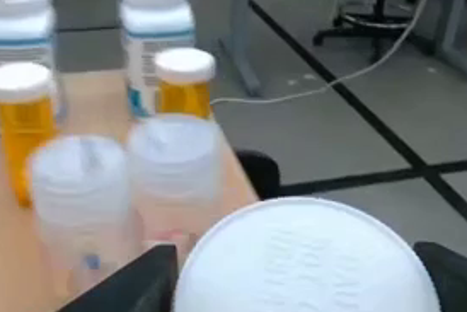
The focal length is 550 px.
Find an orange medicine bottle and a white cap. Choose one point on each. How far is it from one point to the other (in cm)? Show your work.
Orange medicine bottle: pixel (19, 82), depth ≈ 22.1 cm
White cap: pixel (307, 311), depth ≈ 9.1 cm
Gap across the image ≈ 11.5 cm
Depth gap = 22.1 - 9.1 = 13.0 cm
Distance = √(gap across the image² + depth gap²) = √(11.5² + 13.0²) = 17.4 cm
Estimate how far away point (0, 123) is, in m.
0.229
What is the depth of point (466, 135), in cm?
230.6
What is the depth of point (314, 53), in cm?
297.8
